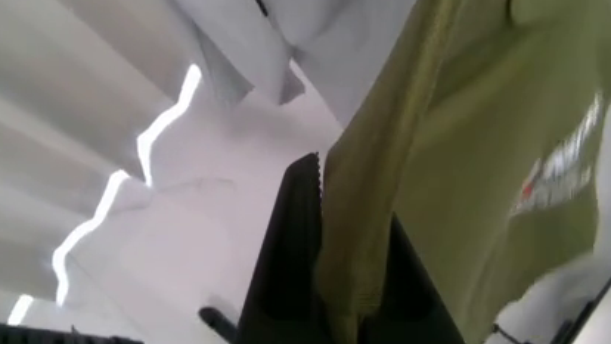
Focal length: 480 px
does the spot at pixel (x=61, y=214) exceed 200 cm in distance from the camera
no
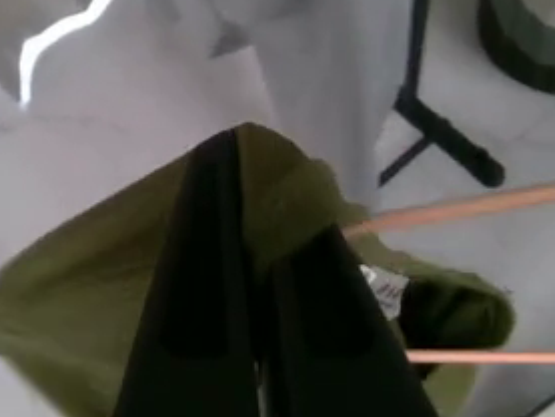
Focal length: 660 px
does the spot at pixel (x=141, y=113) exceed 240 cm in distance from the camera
no
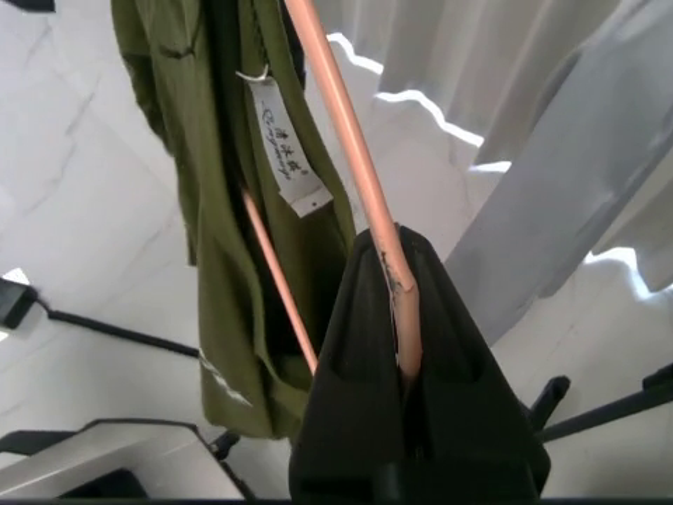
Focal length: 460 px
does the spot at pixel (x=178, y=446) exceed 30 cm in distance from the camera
yes
